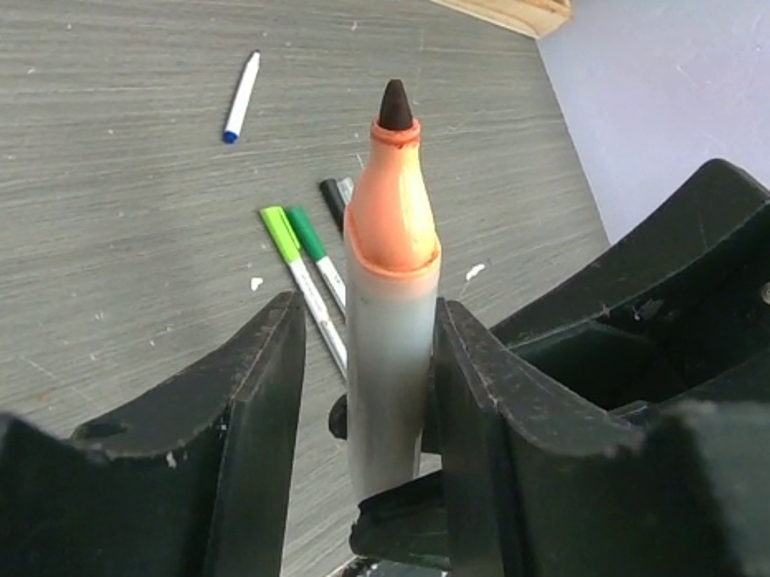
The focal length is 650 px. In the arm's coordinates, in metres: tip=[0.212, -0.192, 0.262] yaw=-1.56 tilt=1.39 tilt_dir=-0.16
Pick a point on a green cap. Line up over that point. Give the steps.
Green cap: pixel (299, 222)
Spot straight below the gripper: (35, 428)
Gap right in the image: about 0.142 m
Gap up in the image: about 0.156 m
Image right, in the arm's axes = (cos(yaw), sin(yaw)) = (cos(-1.56), sin(-1.56)) = (0.011, -1.000)
Image up, in the arm's axes = (-sin(yaw), cos(yaw)) = (1.000, 0.011)
Move = gap right * image right + gap up * image up = 0.142 * (0.011, -1.000) + 0.156 * (1.000, 0.011) = (0.158, -0.140) m
New position = tip + move = (0.212, -0.192) + (0.158, -0.140) = (0.370, -0.332) m
Distance to move = sqrt(0.158^2 + (-0.140)^2) = 0.211 m
Lined up before moving (within 0.02 m)? 0.211 >= 0.02, so no
